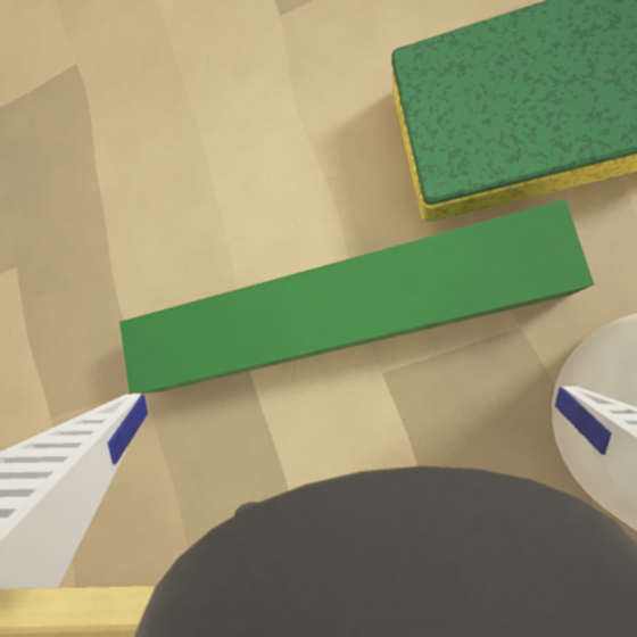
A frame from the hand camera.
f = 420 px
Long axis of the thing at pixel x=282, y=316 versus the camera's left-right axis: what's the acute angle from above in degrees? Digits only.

12

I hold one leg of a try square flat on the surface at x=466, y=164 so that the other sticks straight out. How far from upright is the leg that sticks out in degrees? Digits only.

0

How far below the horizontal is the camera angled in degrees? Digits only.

76

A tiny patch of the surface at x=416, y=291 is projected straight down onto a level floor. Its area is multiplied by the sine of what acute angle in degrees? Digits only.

90

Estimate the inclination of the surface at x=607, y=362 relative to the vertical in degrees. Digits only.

0

